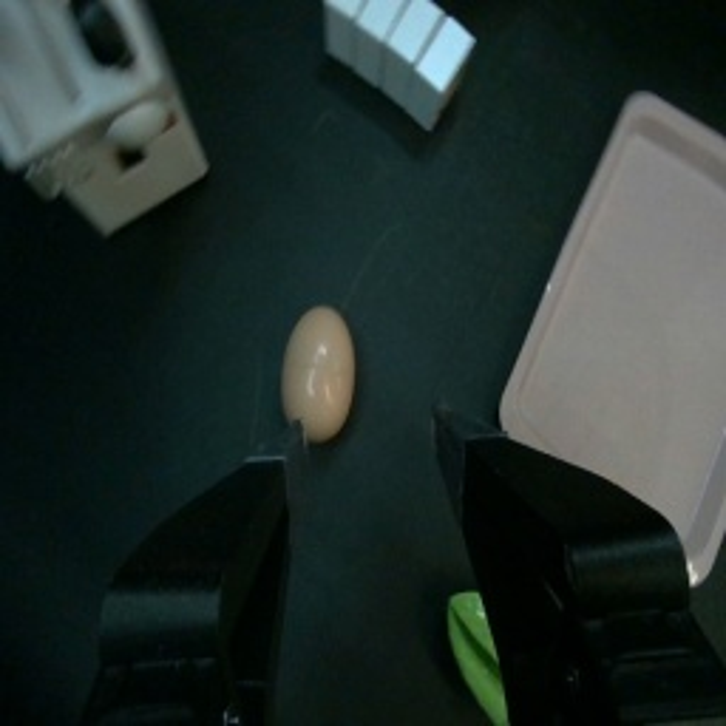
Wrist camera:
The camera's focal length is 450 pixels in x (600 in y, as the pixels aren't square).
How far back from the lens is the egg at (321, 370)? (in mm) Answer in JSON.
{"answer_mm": 244}

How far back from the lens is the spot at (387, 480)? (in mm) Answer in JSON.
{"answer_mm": 265}

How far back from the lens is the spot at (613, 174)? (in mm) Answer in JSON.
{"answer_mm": 290}

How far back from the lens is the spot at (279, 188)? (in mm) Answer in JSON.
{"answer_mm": 291}

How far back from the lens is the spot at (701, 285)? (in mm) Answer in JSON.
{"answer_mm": 279}

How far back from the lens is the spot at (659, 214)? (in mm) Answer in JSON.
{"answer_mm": 286}

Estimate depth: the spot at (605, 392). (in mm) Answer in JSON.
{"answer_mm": 271}

